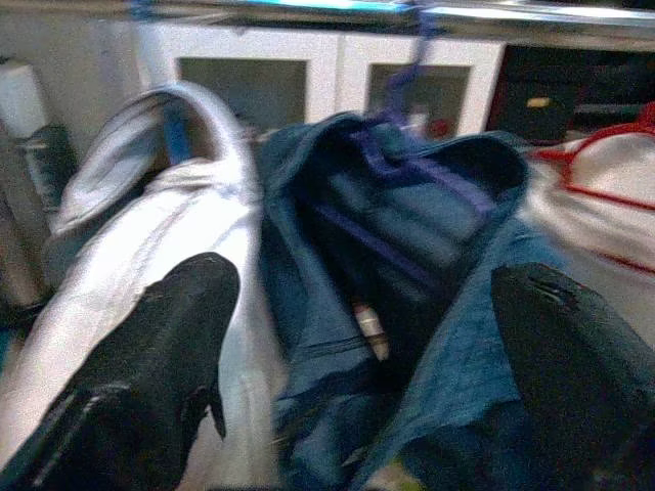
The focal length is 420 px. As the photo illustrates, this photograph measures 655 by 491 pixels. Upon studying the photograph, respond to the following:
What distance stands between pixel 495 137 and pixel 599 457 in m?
0.18

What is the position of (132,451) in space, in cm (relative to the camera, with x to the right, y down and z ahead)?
(-2.9, 3.0, 6.1)

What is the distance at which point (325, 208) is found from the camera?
25.1cm

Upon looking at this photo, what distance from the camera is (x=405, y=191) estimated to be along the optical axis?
23.3 cm

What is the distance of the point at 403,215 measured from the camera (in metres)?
0.23

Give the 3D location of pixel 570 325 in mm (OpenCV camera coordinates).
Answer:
(42, 14, 72)

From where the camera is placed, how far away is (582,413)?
6.9 centimetres

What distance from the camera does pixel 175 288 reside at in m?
0.08

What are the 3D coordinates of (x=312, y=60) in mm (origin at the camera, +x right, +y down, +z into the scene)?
(-33, -358, 804)

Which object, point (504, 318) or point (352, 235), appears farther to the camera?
point (352, 235)

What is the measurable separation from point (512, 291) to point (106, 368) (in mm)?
79

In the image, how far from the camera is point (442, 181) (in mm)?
220

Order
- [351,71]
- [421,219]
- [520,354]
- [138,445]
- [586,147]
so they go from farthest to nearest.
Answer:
[351,71] → [586,147] → [421,219] → [520,354] → [138,445]

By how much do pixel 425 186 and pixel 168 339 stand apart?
0.18 m

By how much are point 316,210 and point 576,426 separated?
196 millimetres

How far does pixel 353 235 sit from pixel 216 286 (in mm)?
159

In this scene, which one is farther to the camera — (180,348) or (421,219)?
(421,219)

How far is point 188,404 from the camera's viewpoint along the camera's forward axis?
0.07 meters

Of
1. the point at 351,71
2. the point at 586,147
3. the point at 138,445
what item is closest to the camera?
the point at 138,445

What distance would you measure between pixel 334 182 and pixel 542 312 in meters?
0.18

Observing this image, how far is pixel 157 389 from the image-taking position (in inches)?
2.48

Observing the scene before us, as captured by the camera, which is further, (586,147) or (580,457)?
(586,147)

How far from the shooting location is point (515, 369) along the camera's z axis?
0.295 feet
